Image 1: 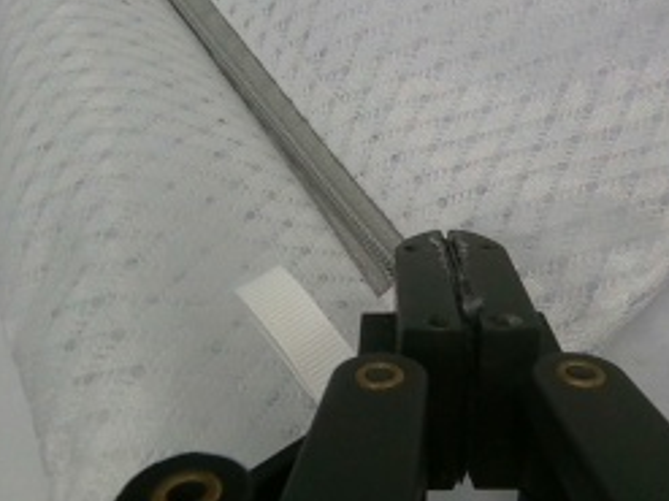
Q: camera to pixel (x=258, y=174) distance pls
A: In this image, the depth of pixel (x=258, y=174) is roughly 117 mm.
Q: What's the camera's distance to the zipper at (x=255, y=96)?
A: Measured from the camera, the zipper at (x=255, y=96) is 140 mm away.
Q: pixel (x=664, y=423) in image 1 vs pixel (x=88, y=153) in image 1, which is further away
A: Checking pixel (x=664, y=423) in image 1 against pixel (x=88, y=153) in image 1, the farther from the camera turns out to be pixel (x=88, y=153) in image 1.
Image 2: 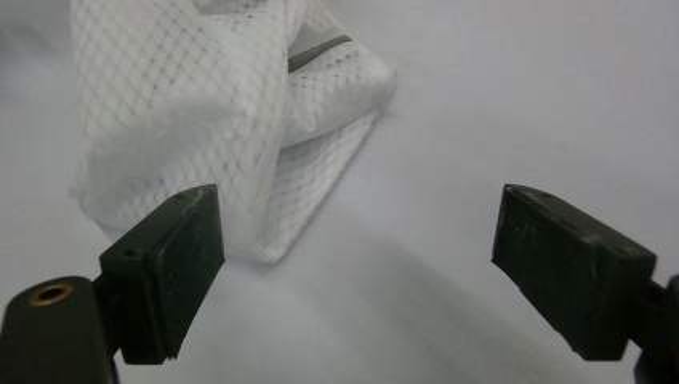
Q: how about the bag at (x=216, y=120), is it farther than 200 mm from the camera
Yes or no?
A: no
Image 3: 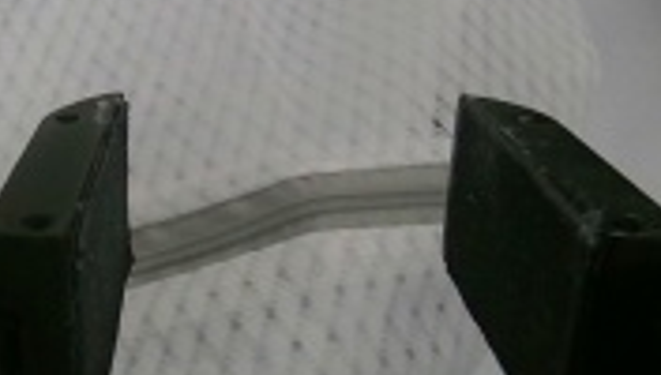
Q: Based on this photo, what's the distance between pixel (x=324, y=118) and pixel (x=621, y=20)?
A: The straight-line distance between pixel (x=324, y=118) and pixel (x=621, y=20) is 138 mm.
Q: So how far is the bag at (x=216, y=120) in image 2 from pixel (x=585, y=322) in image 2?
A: In the real scene, the bag at (x=216, y=120) in image 2 and pixel (x=585, y=322) in image 2 are separated by 133 mm, point to point.
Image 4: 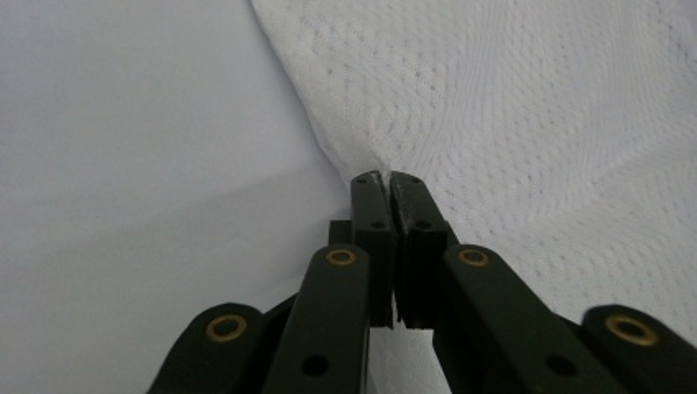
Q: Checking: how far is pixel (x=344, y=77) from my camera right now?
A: The depth of pixel (x=344, y=77) is 135 mm.
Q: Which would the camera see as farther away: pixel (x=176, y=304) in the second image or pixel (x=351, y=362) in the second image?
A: Of pixel (x=176, y=304) in the second image and pixel (x=351, y=362) in the second image, the one with the larger depth is pixel (x=351, y=362) in the second image.
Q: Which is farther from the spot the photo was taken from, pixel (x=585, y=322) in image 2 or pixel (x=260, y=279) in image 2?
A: Of pixel (x=585, y=322) in image 2 and pixel (x=260, y=279) in image 2, the camera is farther from pixel (x=260, y=279) in image 2.
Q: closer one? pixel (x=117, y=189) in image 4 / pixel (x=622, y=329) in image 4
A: From the camera's viewpoint, the closer of pixel (x=117, y=189) in image 4 and pixel (x=622, y=329) in image 4 is pixel (x=622, y=329) in image 4.
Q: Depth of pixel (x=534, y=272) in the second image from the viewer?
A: The depth at pixel (x=534, y=272) in the second image is 82 mm.
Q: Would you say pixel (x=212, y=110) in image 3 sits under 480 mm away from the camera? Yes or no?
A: yes
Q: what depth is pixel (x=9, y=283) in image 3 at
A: The distance from the camera to pixel (x=9, y=283) in image 3 is 73 mm.
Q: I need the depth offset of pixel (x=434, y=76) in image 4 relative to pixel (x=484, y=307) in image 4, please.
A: Taking pixel (x=484, y=307) in image 4 as the reference, pixel (x=434, y=76) in image 4 is farther away by 99 mm.
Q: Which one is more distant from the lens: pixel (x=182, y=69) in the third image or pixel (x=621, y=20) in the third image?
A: Of the two, pixel (x=182, y=69) in the third image and pixel (x=621, y=20) in the third image, the farther is pixel (x=621, y=20) in the third image.
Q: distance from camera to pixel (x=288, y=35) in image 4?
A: In camera coordinates, pixel (x=288, y=35) in image 4 has a depth of 127 mm.
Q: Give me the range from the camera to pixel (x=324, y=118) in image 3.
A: The camera is separated from pixel (x=324, y=118) in image 3 by 214 mm.
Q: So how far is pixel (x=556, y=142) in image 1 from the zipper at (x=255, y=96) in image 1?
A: The segment joining pixel (x=556, y=142) in image 1 and the zipper at (x=255, y=96) in image 1 has a length of 71 mm.
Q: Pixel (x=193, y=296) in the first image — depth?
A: Pixel (x=193, y=296) in the first image has a depth from the camera of 99 mm.
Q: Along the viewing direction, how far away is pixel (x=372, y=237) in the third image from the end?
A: From the lens, pixel (x=372, y=237) in the third image from the end is about 155 mm away.
